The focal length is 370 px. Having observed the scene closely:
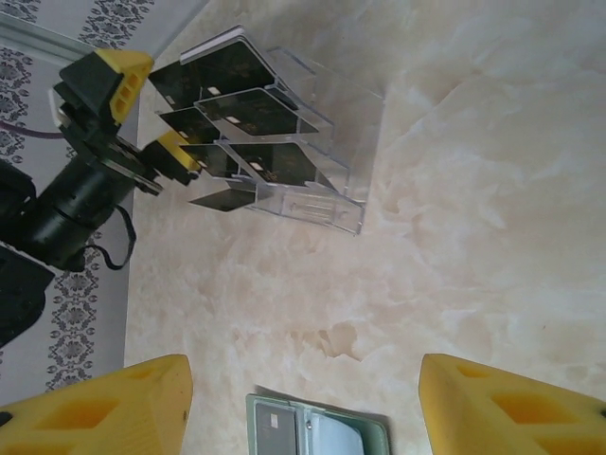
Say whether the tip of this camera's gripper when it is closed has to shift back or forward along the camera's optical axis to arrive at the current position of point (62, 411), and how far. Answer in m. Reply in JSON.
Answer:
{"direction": "back", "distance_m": 0.025}

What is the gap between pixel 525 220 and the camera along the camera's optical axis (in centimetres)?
19.7

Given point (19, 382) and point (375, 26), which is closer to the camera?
point (375, 26)

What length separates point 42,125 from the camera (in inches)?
25.67

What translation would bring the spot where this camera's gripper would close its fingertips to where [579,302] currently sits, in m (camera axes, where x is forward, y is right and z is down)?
(0.083, 0.132, -0.001)

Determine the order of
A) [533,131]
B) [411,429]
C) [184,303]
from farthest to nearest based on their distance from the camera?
1. [184,303]
2. [411,429]
3. [533,131]

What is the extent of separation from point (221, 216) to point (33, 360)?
1.509ft

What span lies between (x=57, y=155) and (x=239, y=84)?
23.18 inches

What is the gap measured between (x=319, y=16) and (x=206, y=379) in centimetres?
40.1

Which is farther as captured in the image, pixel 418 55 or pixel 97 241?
pixel 97 241

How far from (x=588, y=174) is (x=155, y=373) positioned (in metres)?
0.205

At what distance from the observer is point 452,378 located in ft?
0.245

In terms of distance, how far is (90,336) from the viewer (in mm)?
674

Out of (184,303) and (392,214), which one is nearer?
(392,214)

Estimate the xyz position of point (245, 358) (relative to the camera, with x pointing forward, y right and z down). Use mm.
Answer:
(379, -58, 129)

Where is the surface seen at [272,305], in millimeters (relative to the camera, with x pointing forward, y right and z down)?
(354, -29, 70)

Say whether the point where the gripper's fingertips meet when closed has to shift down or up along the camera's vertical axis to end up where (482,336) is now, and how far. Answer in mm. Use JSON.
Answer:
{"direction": "down", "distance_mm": 23}

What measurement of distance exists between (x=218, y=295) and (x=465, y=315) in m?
0.288

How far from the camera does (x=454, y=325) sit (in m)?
0.221

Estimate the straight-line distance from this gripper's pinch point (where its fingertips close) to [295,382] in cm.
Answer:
24.6

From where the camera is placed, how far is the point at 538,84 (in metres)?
0.197

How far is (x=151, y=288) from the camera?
0.583 meters

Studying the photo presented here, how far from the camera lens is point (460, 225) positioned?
0.223 metres

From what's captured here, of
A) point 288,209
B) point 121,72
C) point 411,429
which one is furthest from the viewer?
point 288,209

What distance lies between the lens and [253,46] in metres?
0.205

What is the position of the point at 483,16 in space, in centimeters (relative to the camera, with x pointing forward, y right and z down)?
(22.3, 10.9, -13.0)

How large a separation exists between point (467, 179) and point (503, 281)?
6.3 cm
